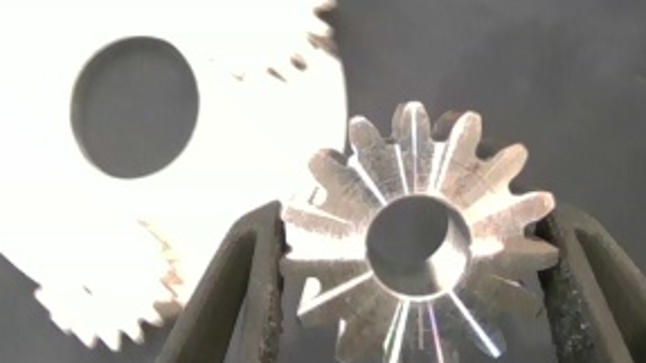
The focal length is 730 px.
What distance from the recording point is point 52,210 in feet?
0.814

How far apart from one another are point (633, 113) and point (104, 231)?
178 mm

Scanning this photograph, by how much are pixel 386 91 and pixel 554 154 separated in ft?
0.196

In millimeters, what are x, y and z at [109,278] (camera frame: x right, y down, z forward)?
(-67, 31, 231)

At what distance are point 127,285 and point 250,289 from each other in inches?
5.55

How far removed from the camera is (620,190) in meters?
0.239

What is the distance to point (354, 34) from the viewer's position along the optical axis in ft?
0.829

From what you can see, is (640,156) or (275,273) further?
(640,156)

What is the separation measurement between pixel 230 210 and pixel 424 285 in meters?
0.144

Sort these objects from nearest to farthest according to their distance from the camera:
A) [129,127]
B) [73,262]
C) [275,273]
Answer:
[275,273] < [73,262] < [129,127]

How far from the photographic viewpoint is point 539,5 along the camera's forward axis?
0.246 metres

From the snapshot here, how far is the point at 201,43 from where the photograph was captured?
0.817 ft

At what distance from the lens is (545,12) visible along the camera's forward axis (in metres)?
0.245

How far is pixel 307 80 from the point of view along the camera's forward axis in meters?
0.246

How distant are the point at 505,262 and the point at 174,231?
0.519 ft

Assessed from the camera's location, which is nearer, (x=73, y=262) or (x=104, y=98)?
(x=73, y=262)

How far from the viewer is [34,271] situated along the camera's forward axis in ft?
0.794

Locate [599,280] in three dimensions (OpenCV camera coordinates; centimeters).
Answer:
(3.9, 1.4, 10.1)

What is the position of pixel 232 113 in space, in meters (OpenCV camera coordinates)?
(-0.030, -0.022, 0.248)

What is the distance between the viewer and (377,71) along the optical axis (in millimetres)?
251

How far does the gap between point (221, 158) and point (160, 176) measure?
0.071 feet

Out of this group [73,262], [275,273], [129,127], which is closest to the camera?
[275,273]
